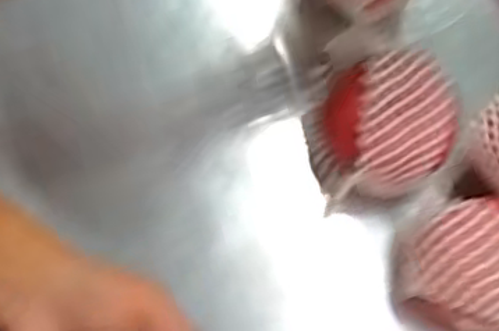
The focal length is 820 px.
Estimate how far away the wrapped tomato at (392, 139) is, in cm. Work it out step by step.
Opposite edges: (382, 50), (382, 201)
Actual span ≈ 9.7 cm
Apparent span = 201 − 50 = 151 px
Distance from the camera = focal length × actual span / apparent span = 820 × 9.7 / 151 = 52.7 cm
